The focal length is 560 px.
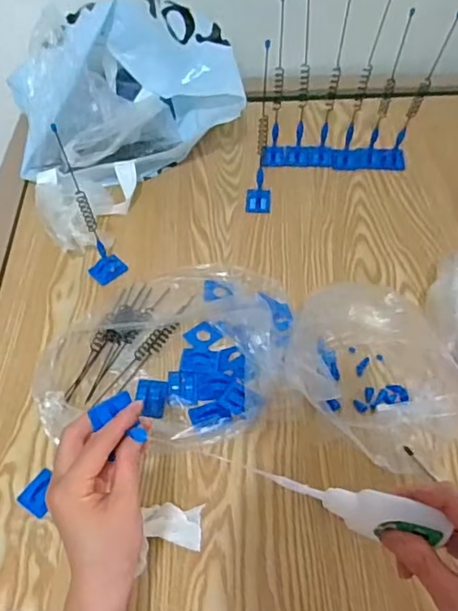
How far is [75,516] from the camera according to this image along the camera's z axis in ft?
1.147

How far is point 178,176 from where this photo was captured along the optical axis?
0.869 meters

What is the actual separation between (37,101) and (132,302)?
321mm

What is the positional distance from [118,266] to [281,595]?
44.4 centimetres

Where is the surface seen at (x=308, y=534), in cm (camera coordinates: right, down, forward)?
(7.8, 22.6, 54.6)

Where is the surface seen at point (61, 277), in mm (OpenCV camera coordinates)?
(-227, -37, 740)

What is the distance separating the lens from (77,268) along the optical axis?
2.461ft

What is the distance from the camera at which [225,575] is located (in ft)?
1.685

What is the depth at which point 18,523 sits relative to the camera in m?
0.527

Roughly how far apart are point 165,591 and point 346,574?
0.172 m

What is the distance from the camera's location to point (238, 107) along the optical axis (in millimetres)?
815

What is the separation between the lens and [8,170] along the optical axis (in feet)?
2.938

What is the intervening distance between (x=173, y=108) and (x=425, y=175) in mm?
393

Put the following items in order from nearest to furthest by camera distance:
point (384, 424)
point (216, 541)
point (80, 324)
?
point (216, 541)
point (384, 424)
point (80, 324)

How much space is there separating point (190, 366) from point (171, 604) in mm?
259

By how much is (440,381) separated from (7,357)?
49.7 cm

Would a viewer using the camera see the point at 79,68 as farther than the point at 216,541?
Yes

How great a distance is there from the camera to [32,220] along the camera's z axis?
0.809 m

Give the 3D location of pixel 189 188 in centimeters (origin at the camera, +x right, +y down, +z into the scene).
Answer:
(-6.2, -17.0, 85.3)

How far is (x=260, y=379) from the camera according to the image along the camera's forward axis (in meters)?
0.618

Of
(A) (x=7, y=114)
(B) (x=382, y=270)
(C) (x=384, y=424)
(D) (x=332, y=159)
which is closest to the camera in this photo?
(C) (x=384, y=424)

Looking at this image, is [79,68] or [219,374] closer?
[219,374]

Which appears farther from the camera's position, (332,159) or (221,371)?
(332,159)
